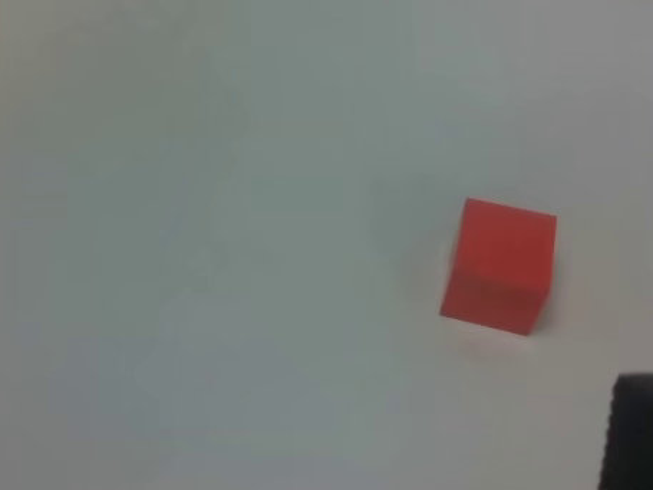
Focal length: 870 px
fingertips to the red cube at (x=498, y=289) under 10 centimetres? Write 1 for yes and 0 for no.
0

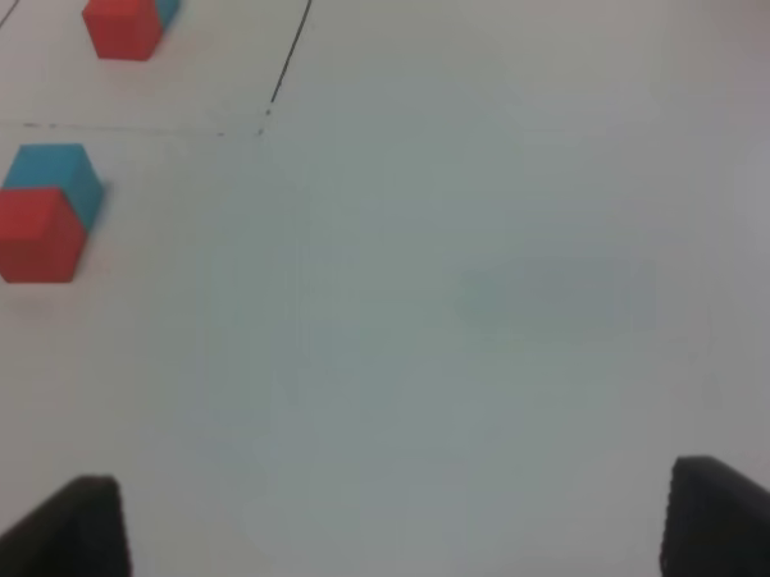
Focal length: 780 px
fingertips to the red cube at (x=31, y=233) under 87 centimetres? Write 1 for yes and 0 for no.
1

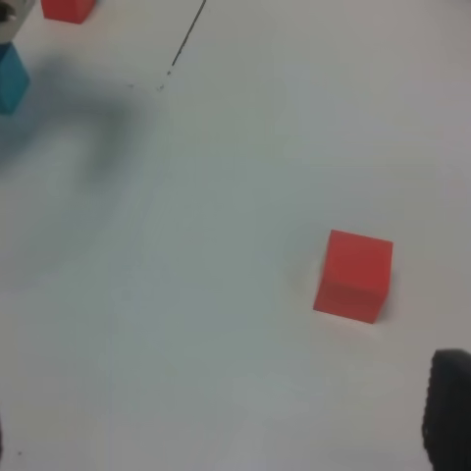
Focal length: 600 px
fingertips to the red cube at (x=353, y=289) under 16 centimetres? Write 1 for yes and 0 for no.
0

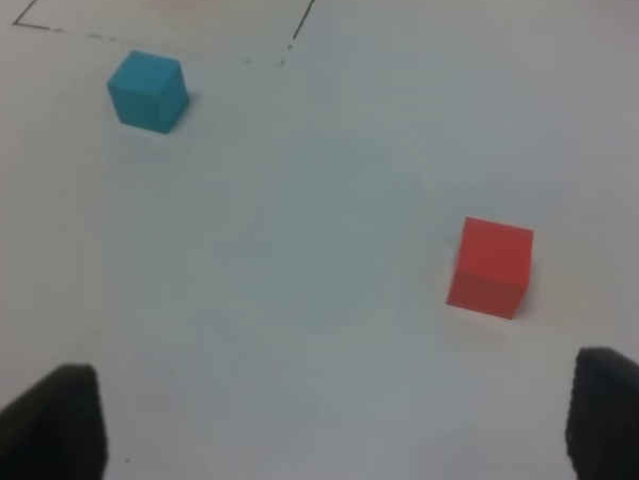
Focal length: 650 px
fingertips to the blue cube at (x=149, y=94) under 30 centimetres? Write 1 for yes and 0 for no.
0

